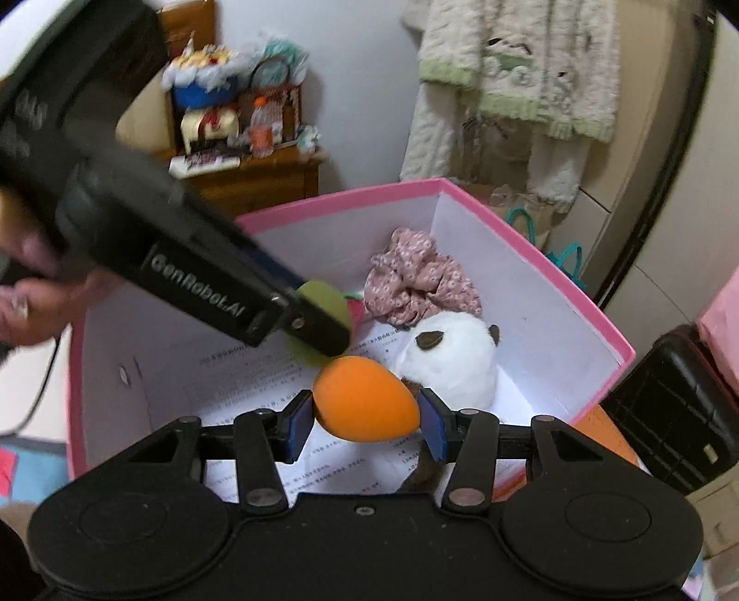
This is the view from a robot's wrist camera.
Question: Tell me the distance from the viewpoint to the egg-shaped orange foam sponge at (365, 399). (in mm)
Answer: ~133 millimetres

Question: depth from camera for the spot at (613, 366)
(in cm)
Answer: ~17.0 centimetres

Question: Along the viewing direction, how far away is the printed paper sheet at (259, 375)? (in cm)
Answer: ~25.6 centimetres

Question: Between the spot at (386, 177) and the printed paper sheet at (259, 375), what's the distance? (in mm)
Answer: ~1357 millimetres

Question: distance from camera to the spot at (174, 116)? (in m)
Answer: ~0.832 metres

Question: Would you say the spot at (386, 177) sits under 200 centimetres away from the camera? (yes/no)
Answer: Yes

